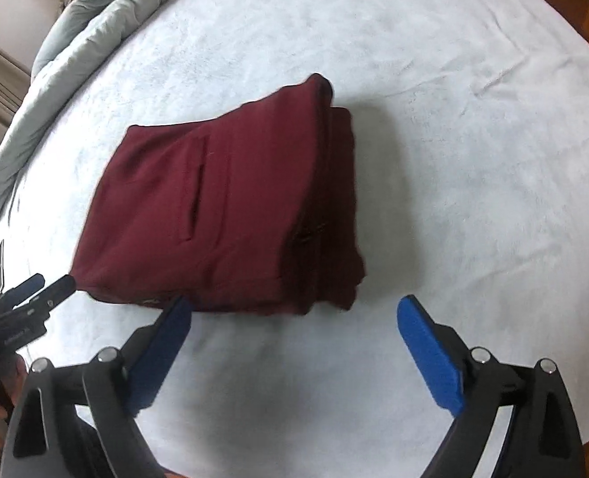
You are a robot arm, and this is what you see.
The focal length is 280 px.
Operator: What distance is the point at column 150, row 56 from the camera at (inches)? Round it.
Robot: 17 inches.
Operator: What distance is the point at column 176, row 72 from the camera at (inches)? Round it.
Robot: 15 inches.
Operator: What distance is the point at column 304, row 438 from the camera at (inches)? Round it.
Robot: 7 inches.
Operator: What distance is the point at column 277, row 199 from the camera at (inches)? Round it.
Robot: 6 inches.
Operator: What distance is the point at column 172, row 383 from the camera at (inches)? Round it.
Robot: 9 inches.
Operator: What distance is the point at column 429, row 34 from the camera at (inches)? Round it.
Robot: 10 inches.
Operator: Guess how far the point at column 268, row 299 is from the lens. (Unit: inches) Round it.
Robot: 6 inches.
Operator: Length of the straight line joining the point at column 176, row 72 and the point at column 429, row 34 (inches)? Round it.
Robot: 16 inches.
